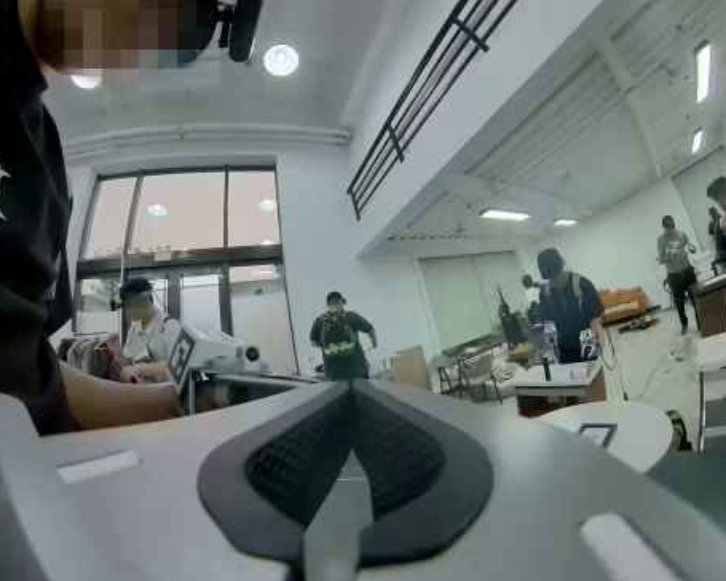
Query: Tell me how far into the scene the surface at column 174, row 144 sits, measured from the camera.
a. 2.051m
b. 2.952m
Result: b
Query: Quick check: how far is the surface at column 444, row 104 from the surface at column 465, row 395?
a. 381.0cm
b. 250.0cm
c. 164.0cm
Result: a
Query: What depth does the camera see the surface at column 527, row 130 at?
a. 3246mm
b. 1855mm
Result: b
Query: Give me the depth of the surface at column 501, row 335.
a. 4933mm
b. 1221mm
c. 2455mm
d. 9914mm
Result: a
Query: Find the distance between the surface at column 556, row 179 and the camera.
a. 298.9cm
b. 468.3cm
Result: a
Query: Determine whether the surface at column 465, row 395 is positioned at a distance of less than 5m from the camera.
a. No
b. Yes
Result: b
